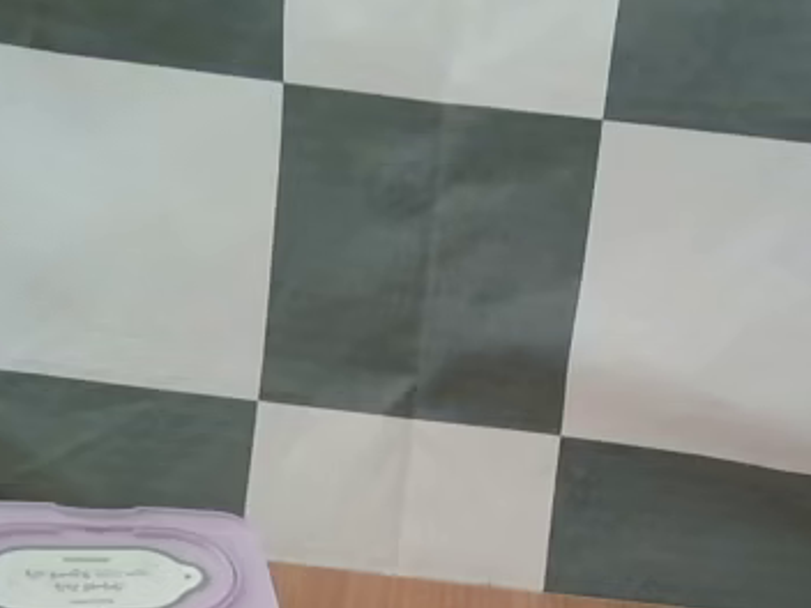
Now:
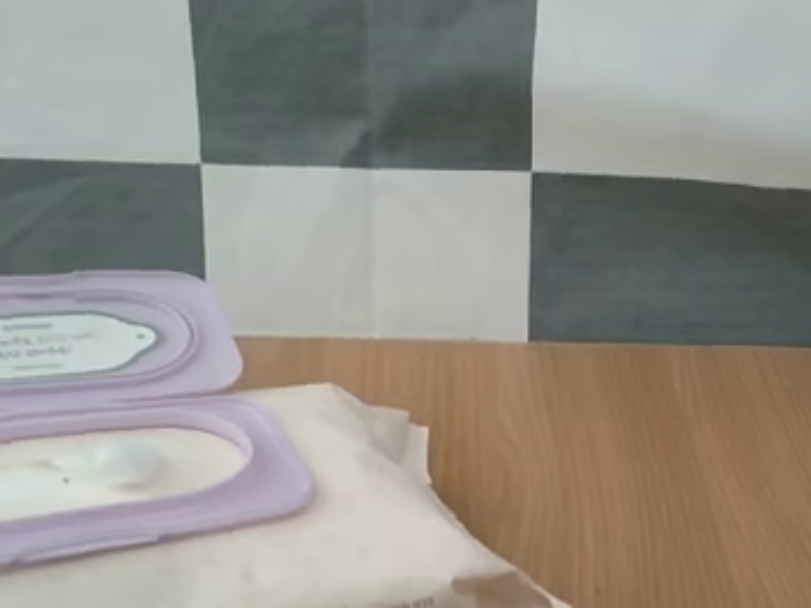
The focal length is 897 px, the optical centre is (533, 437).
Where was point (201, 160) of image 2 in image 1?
[259, 397]
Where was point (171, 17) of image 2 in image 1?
[254, 275]
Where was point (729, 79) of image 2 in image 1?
[747, 373]
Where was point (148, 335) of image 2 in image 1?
[195, 575]
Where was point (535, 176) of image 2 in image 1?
[564, 440]
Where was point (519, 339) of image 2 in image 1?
[534, 588]
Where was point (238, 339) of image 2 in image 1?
[272, 572]
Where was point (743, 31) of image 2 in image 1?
[761, 333]
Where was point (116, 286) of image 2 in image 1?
[171, 524]
